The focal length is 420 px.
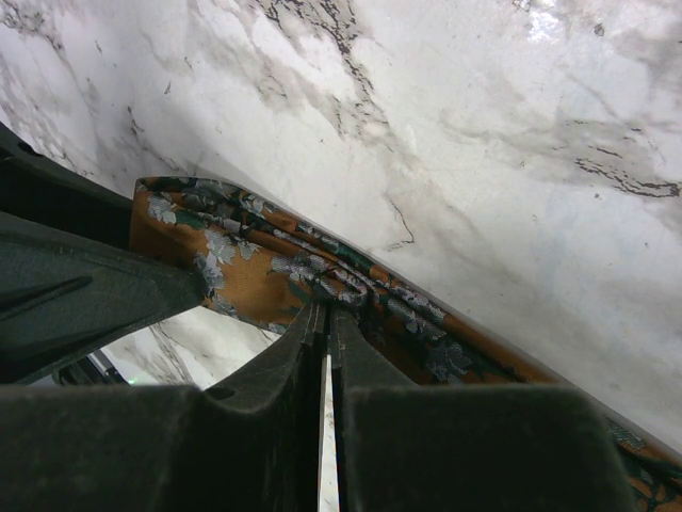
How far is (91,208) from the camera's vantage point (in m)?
0.167

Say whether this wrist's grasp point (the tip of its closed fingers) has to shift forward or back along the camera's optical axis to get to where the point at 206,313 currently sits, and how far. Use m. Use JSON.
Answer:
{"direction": "forward", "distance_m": 0.072}

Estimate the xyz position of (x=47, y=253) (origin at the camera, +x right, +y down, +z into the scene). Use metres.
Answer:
(-0.094, -0.002, 0.131)

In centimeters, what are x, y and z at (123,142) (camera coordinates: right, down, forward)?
(-11.5, -6.0, 21.5)

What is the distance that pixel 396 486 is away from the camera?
1.14 inches

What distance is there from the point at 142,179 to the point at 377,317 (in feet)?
0.346

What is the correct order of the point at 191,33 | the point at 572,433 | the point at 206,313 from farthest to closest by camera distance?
the point at 206,313 → the point at 191,33 → the point at 572,433

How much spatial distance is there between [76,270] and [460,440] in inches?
5.64

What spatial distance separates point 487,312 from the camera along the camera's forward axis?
0.125 meters

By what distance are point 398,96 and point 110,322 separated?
0.122 meters

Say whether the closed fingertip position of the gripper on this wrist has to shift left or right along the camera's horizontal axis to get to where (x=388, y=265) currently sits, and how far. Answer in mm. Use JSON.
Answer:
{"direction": "right", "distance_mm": 21}

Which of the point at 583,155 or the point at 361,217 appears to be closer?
the point at 583,155

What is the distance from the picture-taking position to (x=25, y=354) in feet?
0.461

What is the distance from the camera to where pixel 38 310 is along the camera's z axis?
5.38 inches

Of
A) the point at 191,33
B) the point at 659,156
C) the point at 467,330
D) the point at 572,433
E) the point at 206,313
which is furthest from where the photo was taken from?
the point at 206,313

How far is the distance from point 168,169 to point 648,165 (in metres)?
0.186

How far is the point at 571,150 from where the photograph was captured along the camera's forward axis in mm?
99

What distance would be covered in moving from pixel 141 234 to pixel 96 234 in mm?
26

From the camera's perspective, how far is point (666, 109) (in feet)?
0.283

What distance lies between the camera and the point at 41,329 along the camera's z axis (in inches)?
5.49

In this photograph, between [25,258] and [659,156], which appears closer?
[659,156]

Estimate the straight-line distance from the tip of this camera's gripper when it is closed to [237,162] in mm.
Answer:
72

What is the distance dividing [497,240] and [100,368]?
0.365m

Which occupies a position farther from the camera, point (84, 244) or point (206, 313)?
point (206, 313)

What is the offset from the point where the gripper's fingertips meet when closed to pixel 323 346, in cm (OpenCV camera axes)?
(0.1, 0.2, -4.8)

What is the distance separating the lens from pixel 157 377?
0.945 feet

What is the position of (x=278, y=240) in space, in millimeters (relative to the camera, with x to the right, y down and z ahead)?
(-24, -7, 151)
